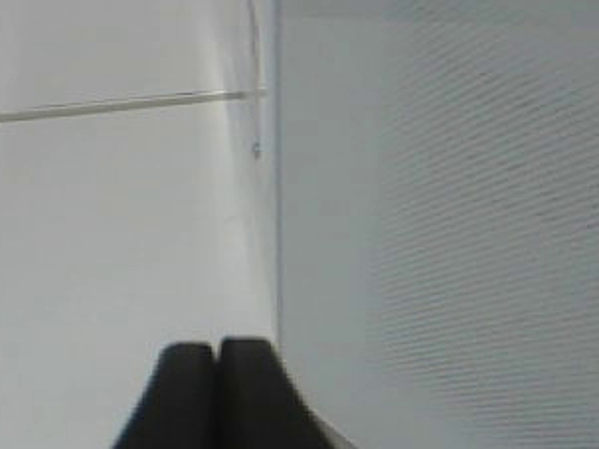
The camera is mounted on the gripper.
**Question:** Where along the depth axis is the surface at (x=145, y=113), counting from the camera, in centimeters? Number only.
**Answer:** 55.9

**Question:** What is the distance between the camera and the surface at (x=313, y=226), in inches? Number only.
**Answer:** 11.9

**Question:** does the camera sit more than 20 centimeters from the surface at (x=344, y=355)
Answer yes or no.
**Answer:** Yes.

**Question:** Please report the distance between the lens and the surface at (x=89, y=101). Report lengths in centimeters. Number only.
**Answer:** 56.8

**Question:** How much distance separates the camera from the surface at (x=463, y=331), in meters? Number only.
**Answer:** 0.276

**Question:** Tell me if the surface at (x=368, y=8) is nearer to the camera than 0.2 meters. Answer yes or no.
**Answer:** No.

